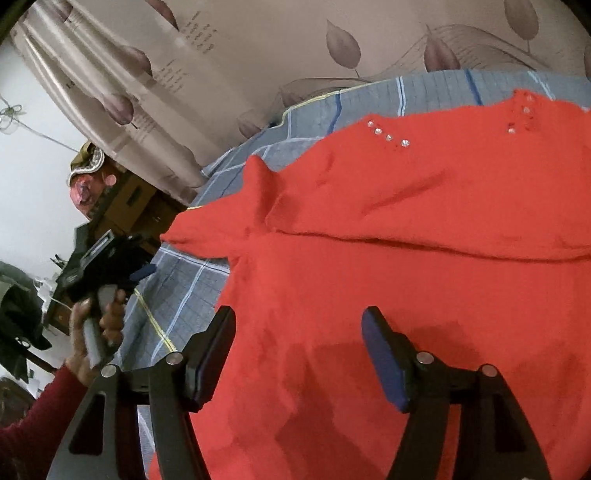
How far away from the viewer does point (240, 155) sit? 0.512 meters
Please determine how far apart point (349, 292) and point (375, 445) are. 0.093 meters
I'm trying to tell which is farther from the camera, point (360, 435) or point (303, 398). Point (303, 398)
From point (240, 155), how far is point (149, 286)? 0.336 meters
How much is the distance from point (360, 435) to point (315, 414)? 0.029 meters
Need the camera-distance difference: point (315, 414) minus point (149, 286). -0.280 meters
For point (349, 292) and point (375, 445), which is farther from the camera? Point (349, 292)
